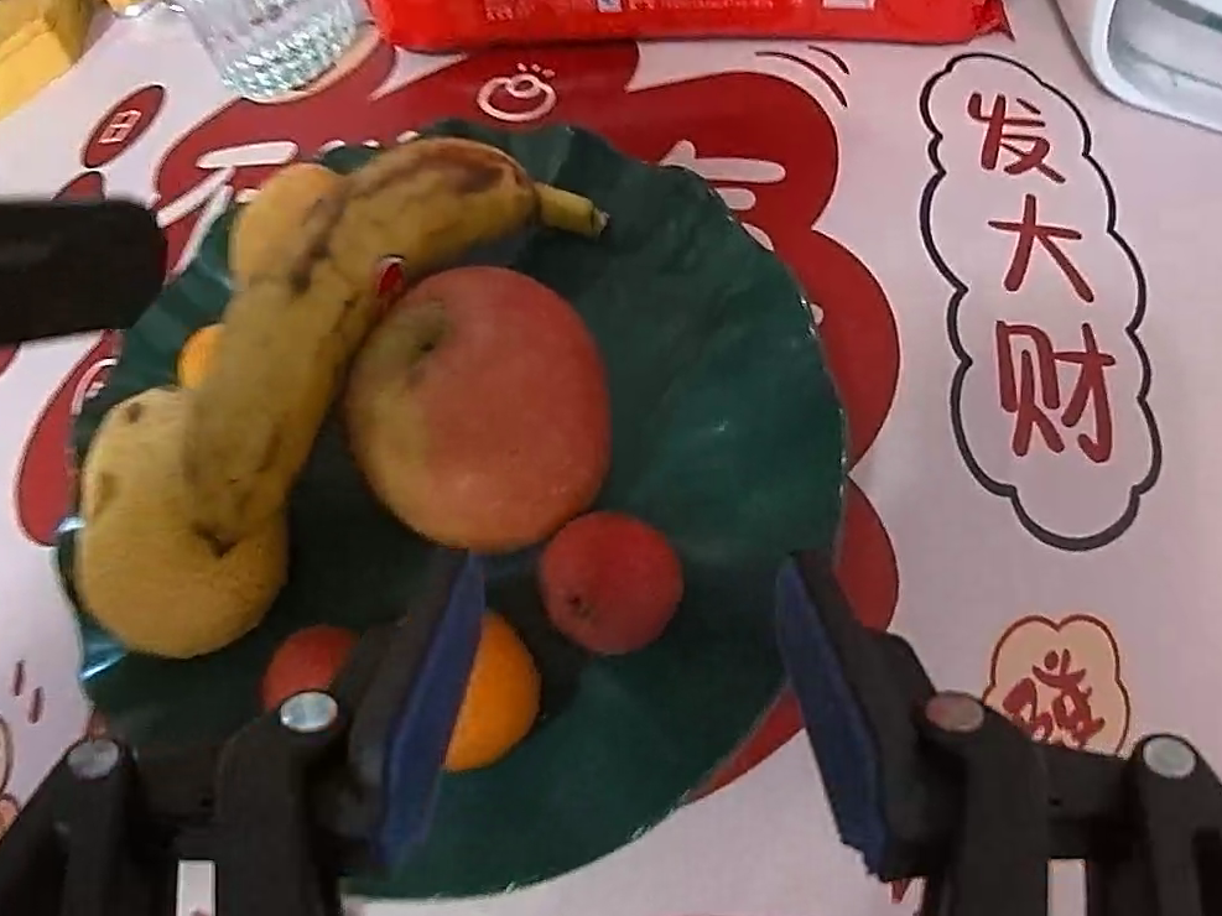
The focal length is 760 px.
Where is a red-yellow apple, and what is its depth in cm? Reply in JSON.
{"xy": [490, 410], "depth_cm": 15.8}
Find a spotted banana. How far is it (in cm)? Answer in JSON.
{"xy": [305, 360], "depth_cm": 15.7}
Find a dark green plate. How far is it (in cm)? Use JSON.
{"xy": [750, 336], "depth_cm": 20.6}
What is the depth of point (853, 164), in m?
0.26
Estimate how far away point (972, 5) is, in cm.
27.8
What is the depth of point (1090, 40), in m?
0.25
